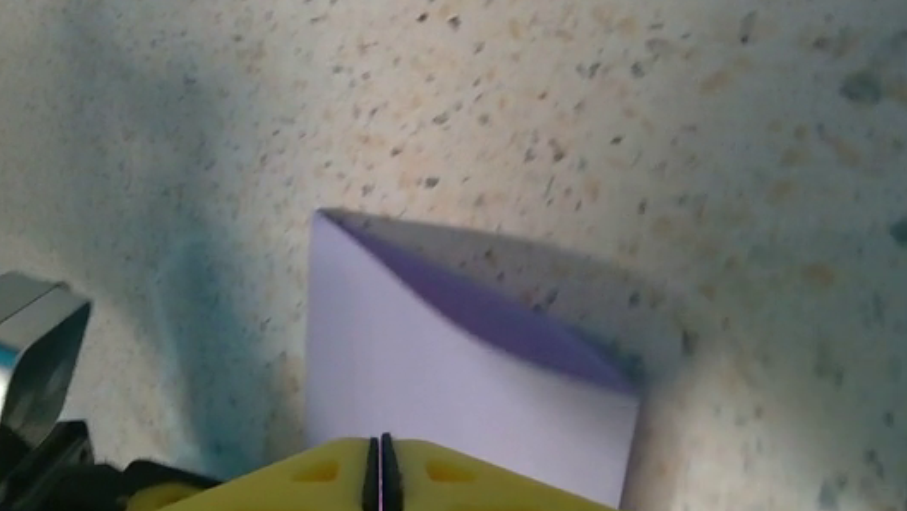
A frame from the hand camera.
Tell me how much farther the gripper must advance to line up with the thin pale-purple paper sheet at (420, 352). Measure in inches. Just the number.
1.9
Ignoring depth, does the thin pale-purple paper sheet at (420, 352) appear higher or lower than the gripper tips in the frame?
higher
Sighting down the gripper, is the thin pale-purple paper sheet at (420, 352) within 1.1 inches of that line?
yes
